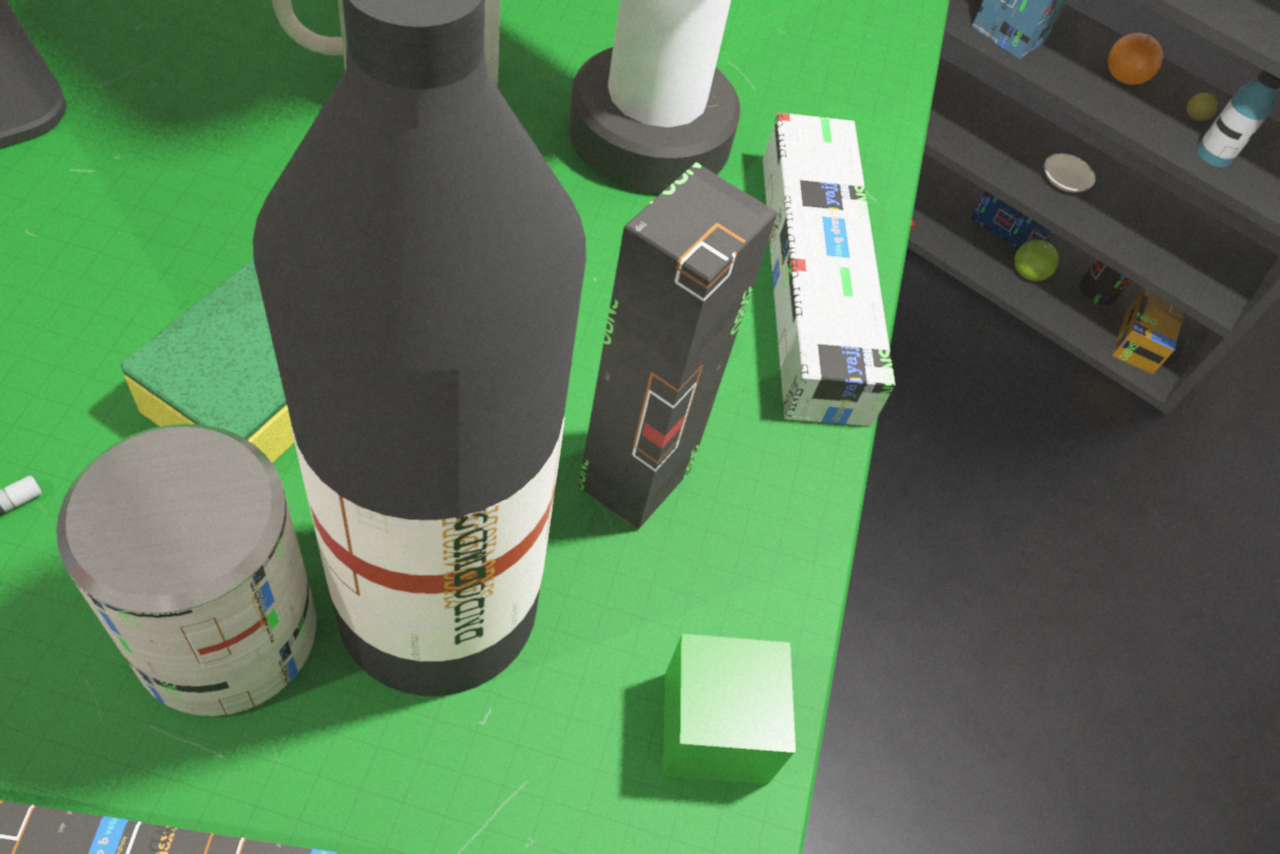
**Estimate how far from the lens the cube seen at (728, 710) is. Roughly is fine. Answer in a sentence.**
The cube seen at (728, 710) sits 431mm from the camera.

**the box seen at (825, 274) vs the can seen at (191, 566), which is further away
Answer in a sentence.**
Measured from the camera, the farther of the box seen at (825, 274) and the can seen at (191, 566) is the box.

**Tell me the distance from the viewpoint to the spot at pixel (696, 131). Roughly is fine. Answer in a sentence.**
In this image, the depth of the spot at pixel (696, 131) is roughly 628mm.

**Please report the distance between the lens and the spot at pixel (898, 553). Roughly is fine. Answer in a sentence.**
The range from the camera to the spot at pixel (898, 553) is 1515mm.

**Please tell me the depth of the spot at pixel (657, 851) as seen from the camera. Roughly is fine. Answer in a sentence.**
The distance from the camera to the spot at pixel (657, 851) comes out to 441mm.

